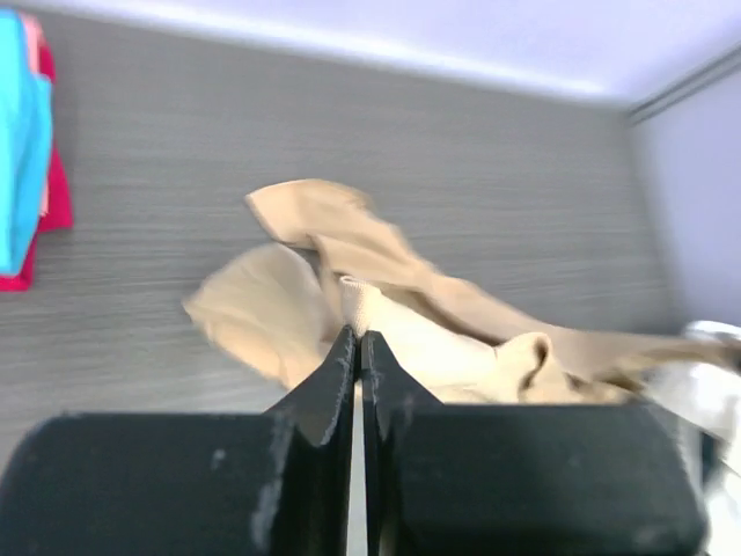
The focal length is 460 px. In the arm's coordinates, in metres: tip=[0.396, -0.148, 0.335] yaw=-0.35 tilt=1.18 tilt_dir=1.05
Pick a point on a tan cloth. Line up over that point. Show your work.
Tan cloth: at (554, 364)
Going straight down, the gripper lands at: (233, 380)
Offset right in the image ~ 0.357 m
Offset up in the image ~ 0.024 m
Image right, in the arm's axes = (cos(yaw), sin(yaw)) = (cos(-0.35), sin(-0.35)) = (0.939, -0.343)
Image up, in the arm's axes = (-sin(yaw), cos(yaw)) = (0.343, 0.939)
Move = offset right * image right + offset up * image up = 0.357 * (0.939, -0.343) + 0.024 * (0.343, 0.939) = (0.343, -0.100) m
Target = tip + move = (0.396, -0.148) + (0.343, -0.100) = (0.739, -0.248) m
Distance to move = sqrt(0.343**2 + (-0.100)**2) = 0.357 m
Lined up before the move (within 0.02 m)? 0.357 >= 0.02, so no
